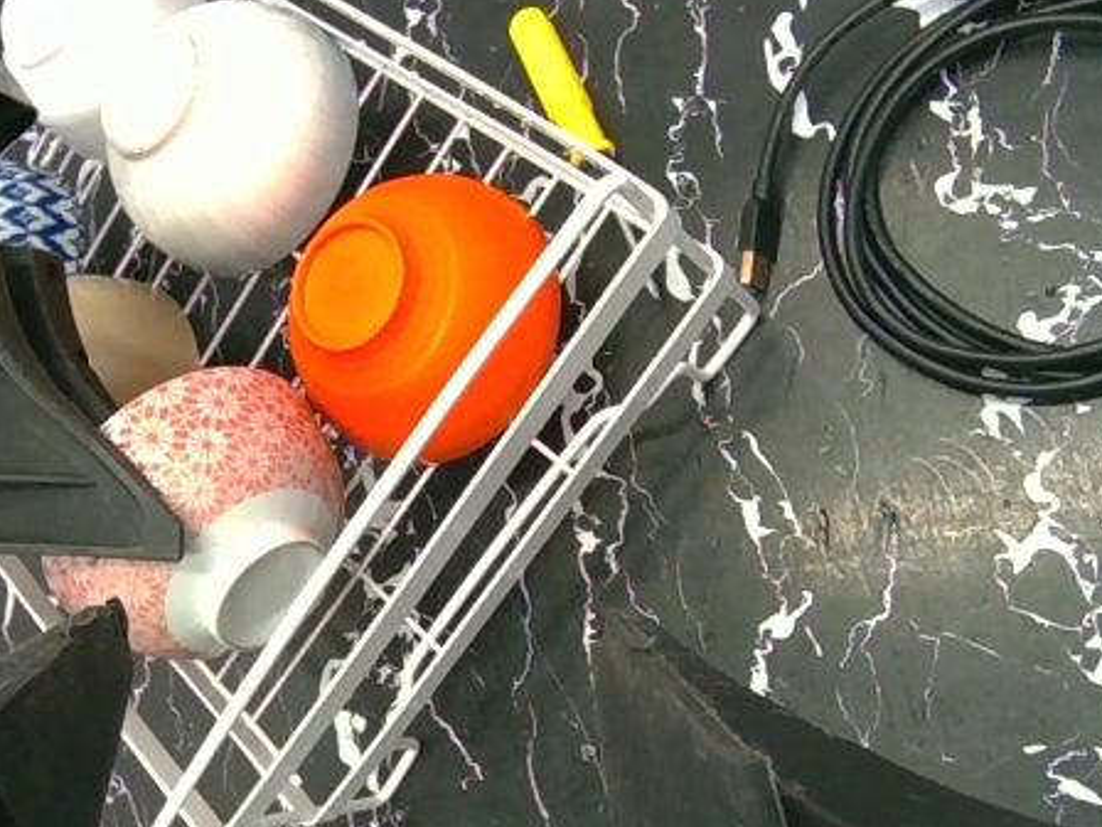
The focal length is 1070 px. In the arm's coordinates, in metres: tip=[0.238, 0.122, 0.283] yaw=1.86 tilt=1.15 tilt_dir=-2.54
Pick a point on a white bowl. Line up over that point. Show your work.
White bowl: at (229, 102)
Where the gripper would land: (819, 666)
Gap right in the picture ~ -0.181 m
Gap up in the picture ~ 0.222 m
Picture right, in the arm's axes = (cos(yaw), sin(yaw)) = (cos(1.86), sin(1.86)) = (-0.285, 0.958)
Picture up, in the arm's axes = (-sin(yaw), cos(yaw)) = (-0.958, -0.285)
Move = gap right * picture right + gap up * picture up = -0.181 * (-0.285, 0.958) + 0.222 * (-0.958, -0.285) = (-0.161, -0.237) m
Target = tip + move = (0.238, 0.122) + (-0.161, -0.237) = (0.077, -0.115) m
Length of the move = sqrt((-0.161)**2 + (-0.237)**2) = 0.287 m
Lined up already (within 0.02 m)? 0.287 >= 0.02, so no
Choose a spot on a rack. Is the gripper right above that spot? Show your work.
Rack: at (389, 614)
Where the gripper would land: (819, 666)
Gap right in the picture ~ -0.107 m
Gap up in the picture ~ 0.017 m
Picture right, in the arm's axes = (cos(yaw), sin(yaw)) = (cos(1.86), sin(1.86)) = (-0.285, 0.958)
Picture up, in the arm's axes = (-sin(yaw), cos(yaw)) = (-0.958, -0.285)
Move = gap right * picture right + gap up * picture up = -0.107 * (-0.285, 0.958) + 0.017 * (-0.958, -0.285) = (0.014, -0.107) m
Target = tip + move = (0.238, 0.122) + (0.014, -0.107) = (0.252, 0.015) m
Length of the move = sqrt(0.014**2 + (-0.107)**2) = 0.108 m
Lined up (within 0.02 m)? 0.108 >= 0.02, so no
